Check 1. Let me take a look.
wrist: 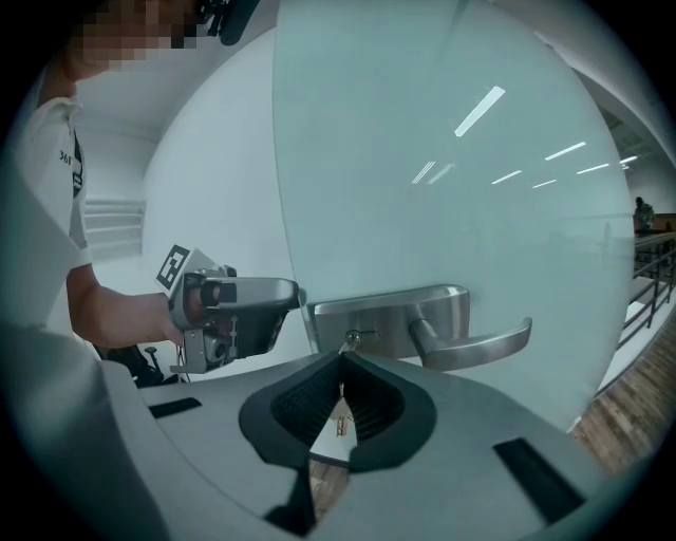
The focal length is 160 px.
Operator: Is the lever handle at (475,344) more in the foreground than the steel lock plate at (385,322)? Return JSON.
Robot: {"estimate": true}
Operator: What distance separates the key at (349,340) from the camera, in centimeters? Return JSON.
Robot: {"estimate_cm": 14.9}
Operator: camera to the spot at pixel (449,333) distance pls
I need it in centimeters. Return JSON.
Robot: {"estimate_cm": 14.2}
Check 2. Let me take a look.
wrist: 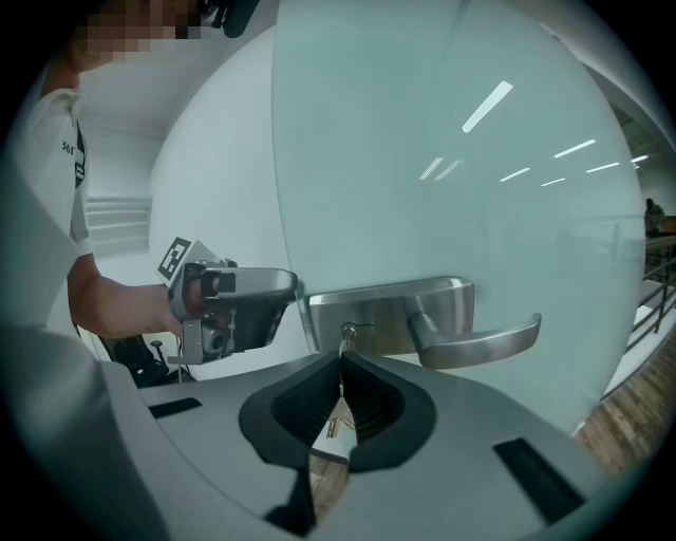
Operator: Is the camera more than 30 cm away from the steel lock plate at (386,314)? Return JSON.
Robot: {"estimate": false}
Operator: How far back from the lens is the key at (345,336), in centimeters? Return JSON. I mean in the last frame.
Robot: {"estimate_cm": 14.7}
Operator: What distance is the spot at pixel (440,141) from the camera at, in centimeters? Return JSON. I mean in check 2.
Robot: {"estimate_cm": 12.3}
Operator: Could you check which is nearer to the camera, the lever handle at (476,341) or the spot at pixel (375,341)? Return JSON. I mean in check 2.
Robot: {"estimate": "lever handle at (476,341)"}
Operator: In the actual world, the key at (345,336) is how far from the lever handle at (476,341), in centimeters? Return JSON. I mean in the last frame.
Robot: {"estimate_cm": 10.9}
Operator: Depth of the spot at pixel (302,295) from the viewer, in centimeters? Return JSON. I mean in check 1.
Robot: {"estimate_cm": 17.9}
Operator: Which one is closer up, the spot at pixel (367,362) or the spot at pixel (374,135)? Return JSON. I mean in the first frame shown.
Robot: {"estimate": "spot at pixel (367,362)"}
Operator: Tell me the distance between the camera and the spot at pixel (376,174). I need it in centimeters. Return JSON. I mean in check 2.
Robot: {"estimate_cm": 14.4}
